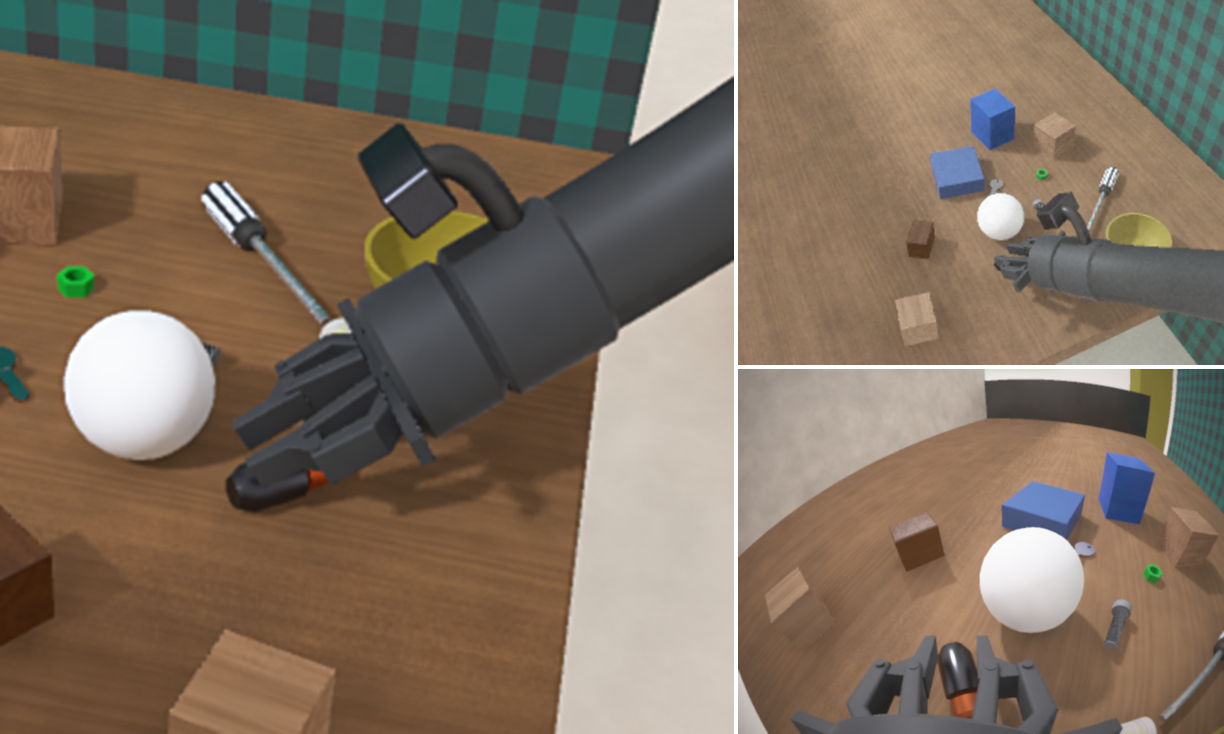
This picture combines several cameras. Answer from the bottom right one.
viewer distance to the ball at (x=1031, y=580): 4.0 inches
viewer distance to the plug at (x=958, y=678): 3.9 inches
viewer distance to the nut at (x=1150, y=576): 6.1 inches
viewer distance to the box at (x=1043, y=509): 8.2 inches
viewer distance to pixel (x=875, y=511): 11.7 inches
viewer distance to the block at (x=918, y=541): 7.2 inches
